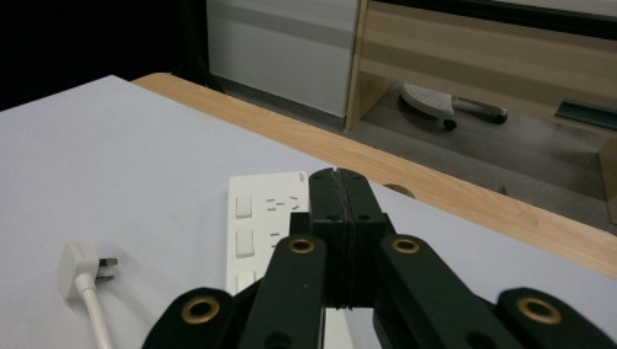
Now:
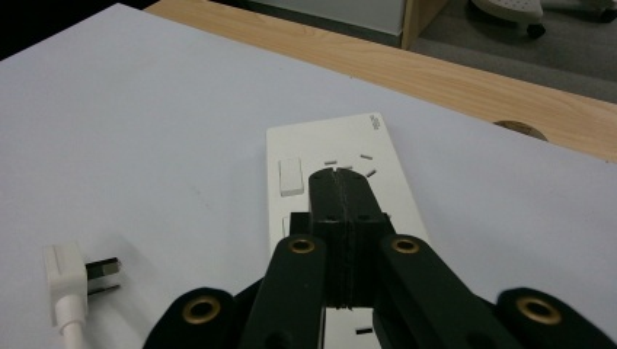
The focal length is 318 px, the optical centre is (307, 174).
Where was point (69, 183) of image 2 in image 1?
[70, 208]
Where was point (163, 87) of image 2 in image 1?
[150, 144]
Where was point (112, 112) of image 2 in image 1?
[107, 159]
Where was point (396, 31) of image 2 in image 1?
[341, 113]
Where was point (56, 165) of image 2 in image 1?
[58, 194]
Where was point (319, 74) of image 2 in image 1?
[269, 144]
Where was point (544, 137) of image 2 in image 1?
[413, 195]
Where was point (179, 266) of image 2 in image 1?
[160, 265]
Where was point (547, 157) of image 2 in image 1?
[408, 206]
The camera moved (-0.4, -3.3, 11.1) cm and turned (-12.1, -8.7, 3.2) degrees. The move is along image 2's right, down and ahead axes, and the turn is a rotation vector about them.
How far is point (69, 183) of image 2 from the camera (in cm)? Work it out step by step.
Match in image 1: (70, 208)
Lens distortion: small
With the camera's turn undone = (70, 208) rotated by (12.1, 8.7, -3.2) degrees = (139, 151)
Disparity in x = 139 - 69 = 70 px
Pixels from centre = 139 - 307 = -168 px
Depth = (focal length × move right - pixels from centre × move ahead) / disparity = (318 × (-0.4) - (-168) × 11.1) / 70 = (-127.2 - (-1864.8)) / 70 = 1737.6 / 70 = 24.8 cm
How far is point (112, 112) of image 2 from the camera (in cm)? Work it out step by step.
Match in image 1: (107, 159)
Lens distortion: small
With the camera's turn undone = (107, 159) rotated by (12.1, 8.7, -3.2) degrees = (162, 103)
Disparity in x = 162 - 112 = 50 px
Pixels from centre = 162 - 307 = -145 px
Depth = (focal length × move right - pixels from centre × move ahead) / disparity = (318 × (-0.4) - (-145) × 11.1) / 50 = (-127.2 - (-1609.5)) / 50 = 1482.3 / 50 = 29.6 cm
